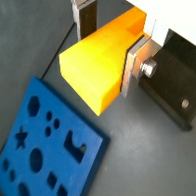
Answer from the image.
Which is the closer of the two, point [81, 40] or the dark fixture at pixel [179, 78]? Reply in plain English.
Between point [81, 40] and the dark fixture at pixel [179, 78], the one closer to the camera is point [81, 40].
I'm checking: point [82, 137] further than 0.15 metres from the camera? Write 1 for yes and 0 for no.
1
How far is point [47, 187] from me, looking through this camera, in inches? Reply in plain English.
Point [47, 187] appears at a camera distance of 12.4 inches.
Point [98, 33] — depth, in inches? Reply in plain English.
Relative to the camera, point [98, 33] sits at a depth of 6.4 inches.
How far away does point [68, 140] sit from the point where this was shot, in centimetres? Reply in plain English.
Point [68, 140] appears at a camera distance of 32.5 centimetres.
